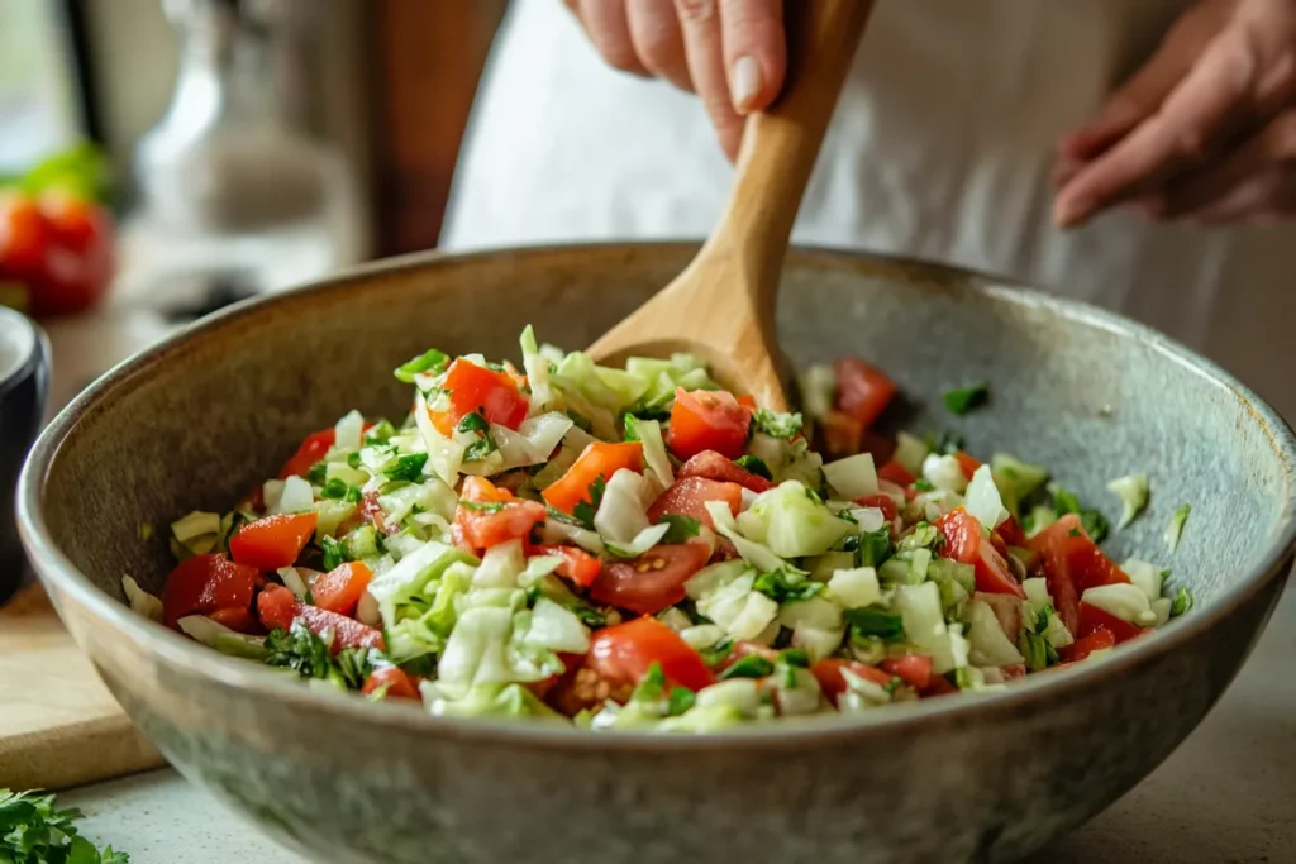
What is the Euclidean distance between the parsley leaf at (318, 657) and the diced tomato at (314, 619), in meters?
Approximately 0.018 m.
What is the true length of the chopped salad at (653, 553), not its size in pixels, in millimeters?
Approximately 275 mm.
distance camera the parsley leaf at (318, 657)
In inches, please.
Approximately 21.3 in.
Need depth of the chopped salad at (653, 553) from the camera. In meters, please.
Approximately 0.555 m.
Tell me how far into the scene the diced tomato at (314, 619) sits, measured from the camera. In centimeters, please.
Approximately 55.6 cm.
